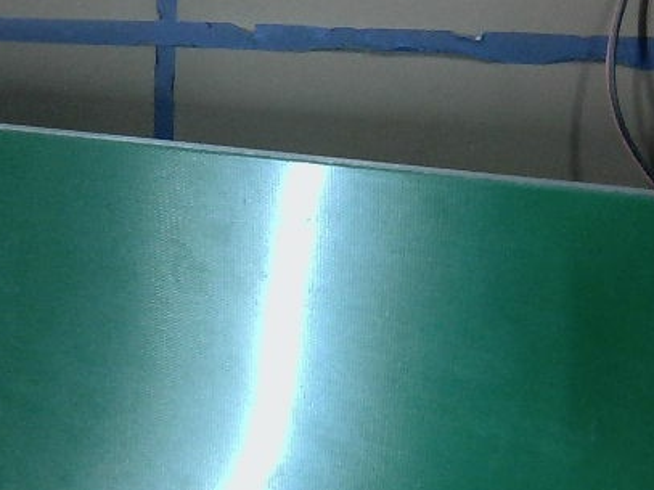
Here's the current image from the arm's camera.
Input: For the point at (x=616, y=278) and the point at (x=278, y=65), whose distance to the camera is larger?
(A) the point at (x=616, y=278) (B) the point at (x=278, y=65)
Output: B
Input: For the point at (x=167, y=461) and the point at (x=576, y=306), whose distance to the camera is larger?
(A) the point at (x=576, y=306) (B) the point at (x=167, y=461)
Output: B
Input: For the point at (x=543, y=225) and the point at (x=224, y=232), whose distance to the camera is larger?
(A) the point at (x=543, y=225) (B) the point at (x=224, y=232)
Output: B
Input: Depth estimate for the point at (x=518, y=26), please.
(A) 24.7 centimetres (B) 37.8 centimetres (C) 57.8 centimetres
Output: A
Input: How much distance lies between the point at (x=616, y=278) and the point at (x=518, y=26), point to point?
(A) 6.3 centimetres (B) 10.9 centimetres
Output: B
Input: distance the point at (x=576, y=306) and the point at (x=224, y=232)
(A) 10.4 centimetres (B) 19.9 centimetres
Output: A
